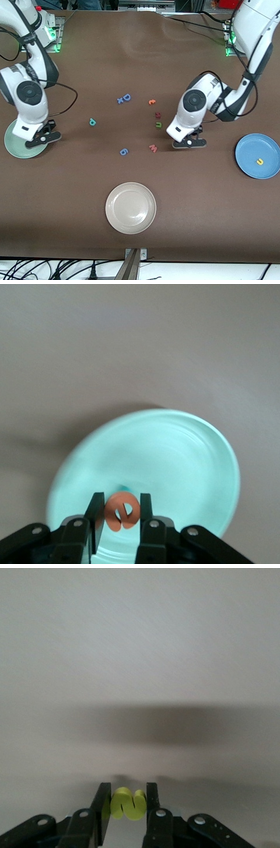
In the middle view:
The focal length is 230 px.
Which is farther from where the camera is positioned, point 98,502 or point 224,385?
point 224,385

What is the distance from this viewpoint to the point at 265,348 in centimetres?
25.1

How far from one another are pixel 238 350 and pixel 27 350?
0.21 metres

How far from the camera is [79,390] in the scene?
20.4cm

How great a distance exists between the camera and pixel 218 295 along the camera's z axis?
0.22 meters

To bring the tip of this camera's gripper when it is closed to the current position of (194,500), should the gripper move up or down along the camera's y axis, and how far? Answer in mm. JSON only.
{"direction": "down", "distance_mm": 29}

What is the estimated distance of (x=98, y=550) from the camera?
240 mm

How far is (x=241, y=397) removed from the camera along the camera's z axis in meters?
0.26

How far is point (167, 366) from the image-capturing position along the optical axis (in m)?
0.22

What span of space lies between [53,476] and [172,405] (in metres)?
0.14

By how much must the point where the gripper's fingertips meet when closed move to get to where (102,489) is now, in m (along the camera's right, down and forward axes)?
(-0.025, 0.006, 0.062)

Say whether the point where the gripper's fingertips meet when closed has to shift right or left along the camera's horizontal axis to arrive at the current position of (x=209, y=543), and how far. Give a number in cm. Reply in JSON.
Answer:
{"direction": "right", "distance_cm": 4.3}

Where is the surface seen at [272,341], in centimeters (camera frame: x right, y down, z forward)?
(14.8, -9.3, 25.1)

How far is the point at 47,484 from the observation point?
0.705 ft

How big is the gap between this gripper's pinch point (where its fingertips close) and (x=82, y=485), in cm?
6.8

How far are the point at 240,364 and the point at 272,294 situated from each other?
78mm

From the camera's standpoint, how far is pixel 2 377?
184 millimetres

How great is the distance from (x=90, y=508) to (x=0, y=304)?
16.7 cm

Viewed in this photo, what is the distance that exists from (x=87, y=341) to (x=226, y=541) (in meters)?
0.30

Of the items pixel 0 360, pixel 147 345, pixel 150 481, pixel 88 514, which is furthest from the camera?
pixel 150 481

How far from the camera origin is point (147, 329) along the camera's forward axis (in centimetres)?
20.9

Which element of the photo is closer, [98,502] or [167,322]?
[98,502]

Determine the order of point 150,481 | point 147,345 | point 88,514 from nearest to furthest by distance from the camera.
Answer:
point 88,514, point 147,345, point 150,481

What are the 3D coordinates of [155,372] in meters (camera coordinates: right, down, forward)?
(0.015, -0.050, 0.221)

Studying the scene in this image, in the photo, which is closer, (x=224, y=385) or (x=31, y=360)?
(x=31, y=360)

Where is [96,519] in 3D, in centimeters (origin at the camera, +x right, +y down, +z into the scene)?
(-2.5, 5.5, 12.9)

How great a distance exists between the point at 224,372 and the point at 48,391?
0.18 meters
